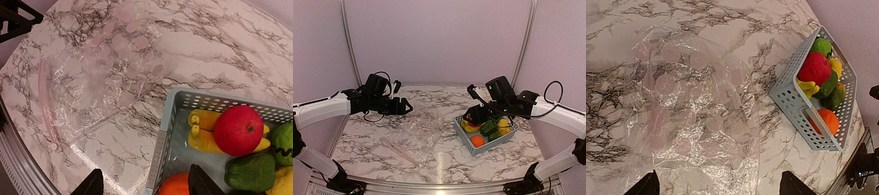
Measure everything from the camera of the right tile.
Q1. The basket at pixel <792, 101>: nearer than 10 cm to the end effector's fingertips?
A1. no

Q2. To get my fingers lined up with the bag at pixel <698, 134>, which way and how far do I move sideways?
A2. It comes to 3.2 cm left.

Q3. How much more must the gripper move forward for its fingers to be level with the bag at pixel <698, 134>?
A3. Looks like 15.9 cm.

